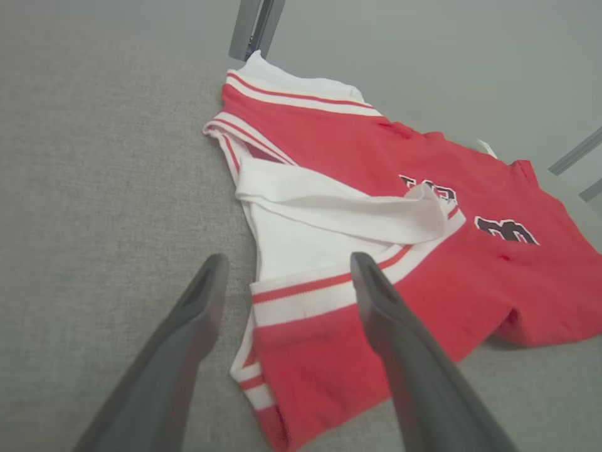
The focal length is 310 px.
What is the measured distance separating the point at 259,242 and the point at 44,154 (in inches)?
4.12

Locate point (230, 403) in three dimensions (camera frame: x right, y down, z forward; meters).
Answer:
(-0.026, 0.065, 0.107)

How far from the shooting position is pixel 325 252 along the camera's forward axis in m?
0.15

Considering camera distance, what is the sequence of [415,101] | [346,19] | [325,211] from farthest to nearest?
[415,101] → [346,19] → [325,211]

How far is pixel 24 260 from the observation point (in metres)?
0.10

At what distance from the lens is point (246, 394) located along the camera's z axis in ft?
0.36

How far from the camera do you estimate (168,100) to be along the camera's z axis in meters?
0.20

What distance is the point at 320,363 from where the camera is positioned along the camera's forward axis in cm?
12.1

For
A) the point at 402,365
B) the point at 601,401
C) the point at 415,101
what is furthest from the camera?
the point at 415,101

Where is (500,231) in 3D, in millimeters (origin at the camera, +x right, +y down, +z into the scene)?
(163, 4, 249)

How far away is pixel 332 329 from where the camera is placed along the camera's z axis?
0.13m

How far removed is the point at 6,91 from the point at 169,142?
0.270 ft

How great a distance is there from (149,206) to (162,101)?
0.09 metres

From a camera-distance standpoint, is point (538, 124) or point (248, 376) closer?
point (248, 376)

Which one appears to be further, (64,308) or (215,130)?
(215,130)

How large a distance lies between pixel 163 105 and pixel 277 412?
7.16 inches

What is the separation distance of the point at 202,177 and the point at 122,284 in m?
0.07

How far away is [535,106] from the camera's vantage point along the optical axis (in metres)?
0.76

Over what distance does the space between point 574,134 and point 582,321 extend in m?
0.93

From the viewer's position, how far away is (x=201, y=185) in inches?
6.33

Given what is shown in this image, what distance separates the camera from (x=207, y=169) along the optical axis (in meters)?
0.17

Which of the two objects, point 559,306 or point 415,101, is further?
point 415,101

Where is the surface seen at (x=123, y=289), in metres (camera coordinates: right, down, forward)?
(-0.067, 0.024, 0.114)
